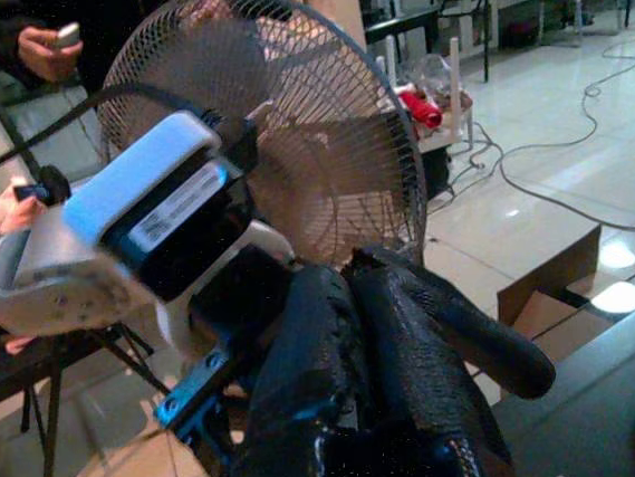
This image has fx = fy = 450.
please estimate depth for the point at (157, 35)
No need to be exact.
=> approximately 39cm
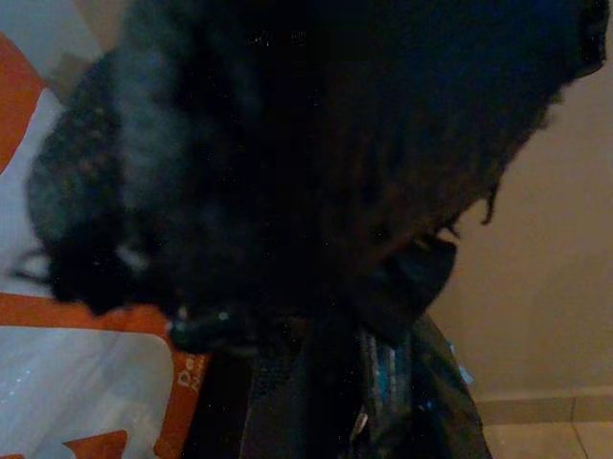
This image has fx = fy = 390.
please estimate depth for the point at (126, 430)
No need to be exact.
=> approximately 28cm
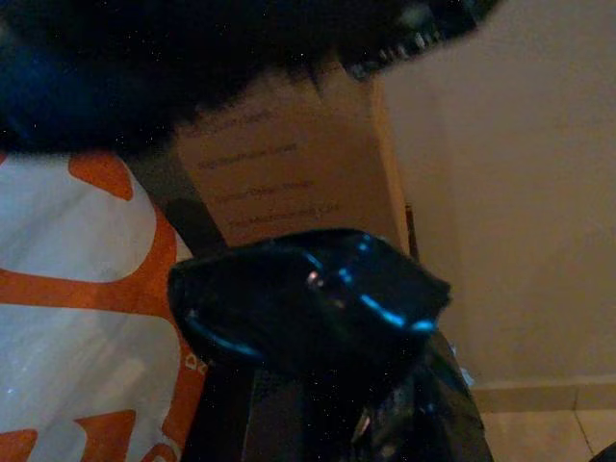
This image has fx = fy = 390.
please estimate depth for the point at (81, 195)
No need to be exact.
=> approximately 26cm
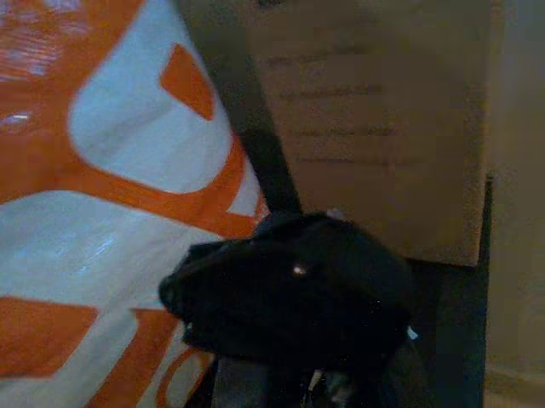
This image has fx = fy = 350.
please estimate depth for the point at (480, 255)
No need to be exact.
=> approximately 36cm
